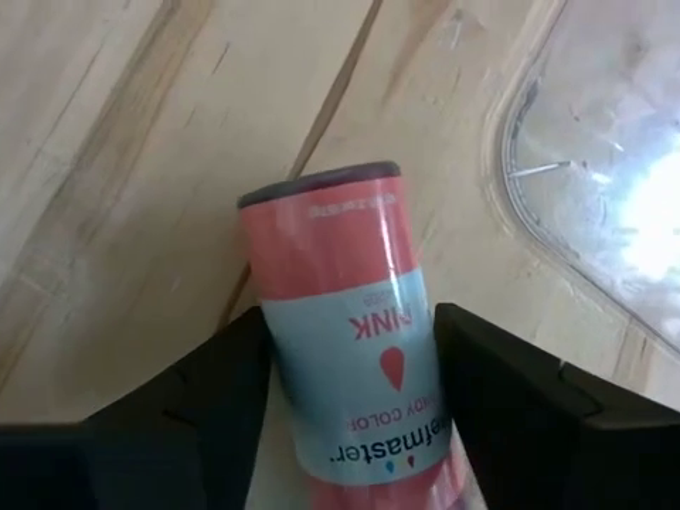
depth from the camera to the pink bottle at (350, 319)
around 8.7 cm
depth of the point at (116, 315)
around 9.7 cm
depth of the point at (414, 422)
around 9.0 cm
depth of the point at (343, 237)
around 8.4 cm
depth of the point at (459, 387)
around 9.2 cm
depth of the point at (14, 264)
around 9.0 cm
